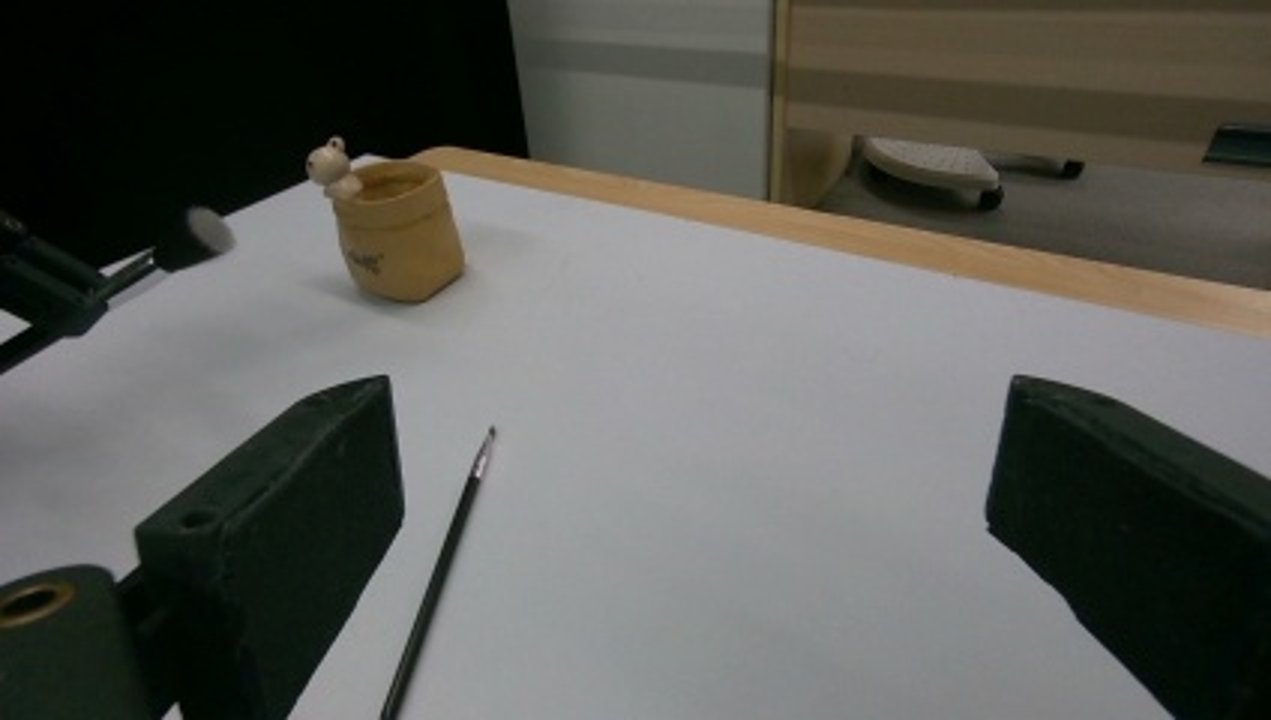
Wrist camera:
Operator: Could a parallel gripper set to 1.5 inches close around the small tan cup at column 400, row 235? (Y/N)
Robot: N
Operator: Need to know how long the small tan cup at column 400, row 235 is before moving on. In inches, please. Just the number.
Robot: 4.0
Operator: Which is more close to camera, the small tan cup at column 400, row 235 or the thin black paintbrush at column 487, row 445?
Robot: thin black paintbrush
